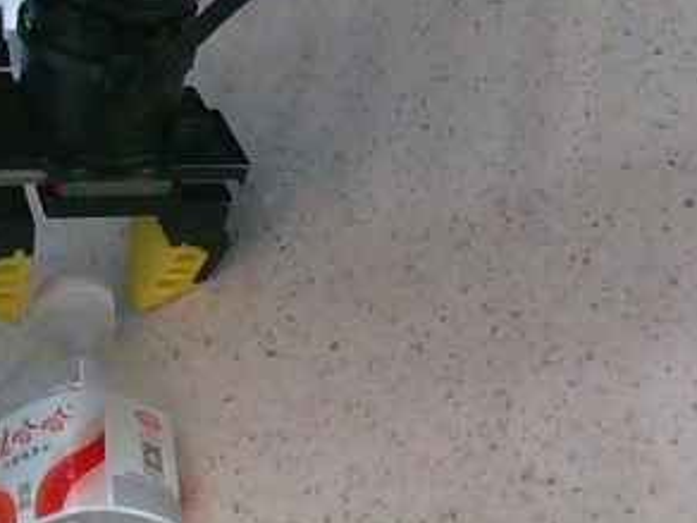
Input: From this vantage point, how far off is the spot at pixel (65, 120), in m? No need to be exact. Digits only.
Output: 0.34
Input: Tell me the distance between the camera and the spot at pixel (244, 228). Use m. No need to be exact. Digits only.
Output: 0.42
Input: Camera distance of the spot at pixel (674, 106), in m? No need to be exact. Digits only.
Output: 0.32
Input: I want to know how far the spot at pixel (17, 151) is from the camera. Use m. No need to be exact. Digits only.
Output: 0.34
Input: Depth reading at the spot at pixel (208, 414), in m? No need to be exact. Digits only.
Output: 0.39
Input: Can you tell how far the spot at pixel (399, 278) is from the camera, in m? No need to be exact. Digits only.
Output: 0.36
